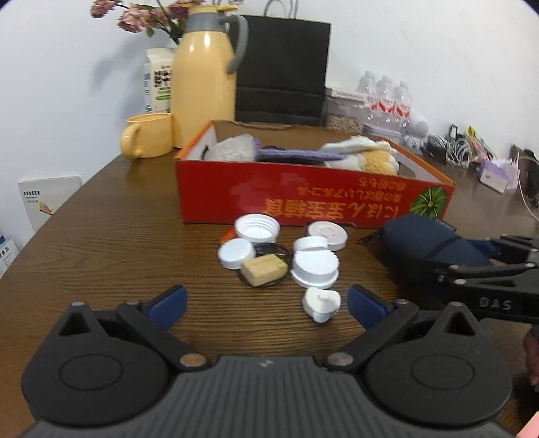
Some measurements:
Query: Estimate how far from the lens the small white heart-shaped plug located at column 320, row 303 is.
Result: About 171 millimetres
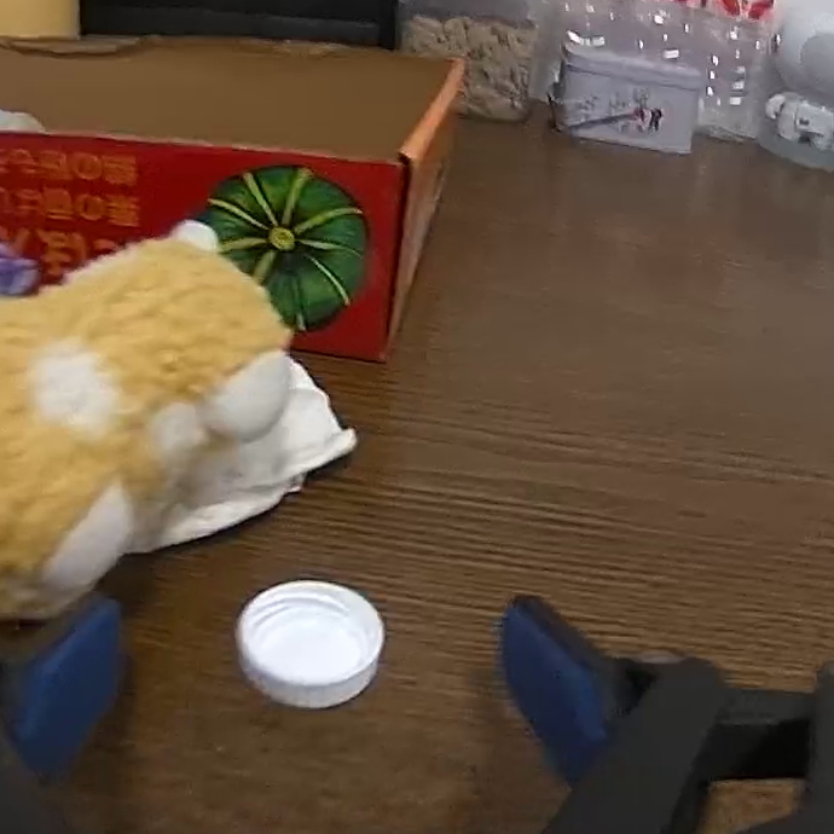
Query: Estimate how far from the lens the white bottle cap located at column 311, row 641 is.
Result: About 181 millimetres
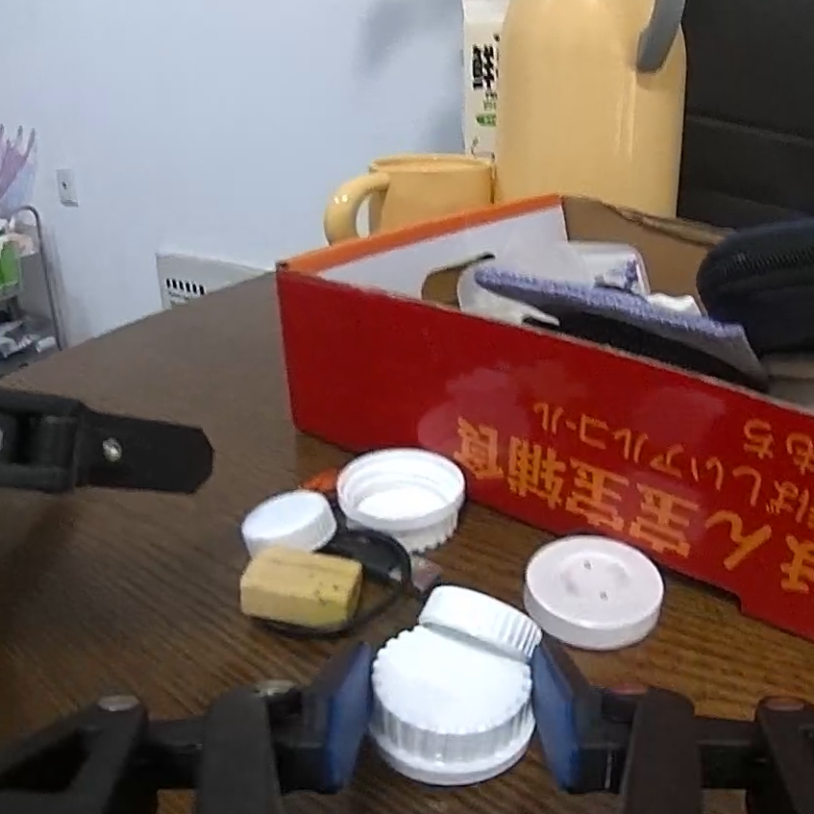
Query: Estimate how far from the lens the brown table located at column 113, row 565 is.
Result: About 220 millimetres
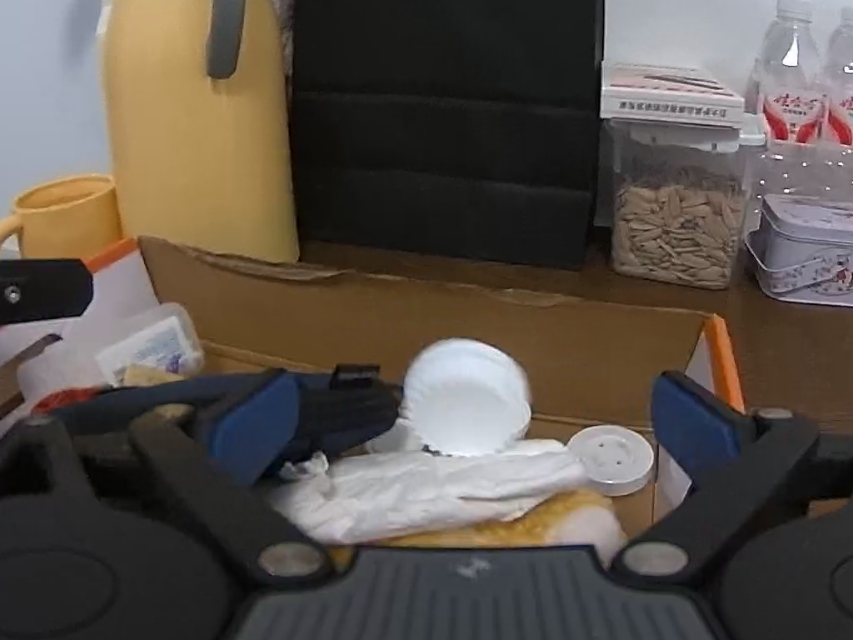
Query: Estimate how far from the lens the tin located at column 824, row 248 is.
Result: About 405 millimetres
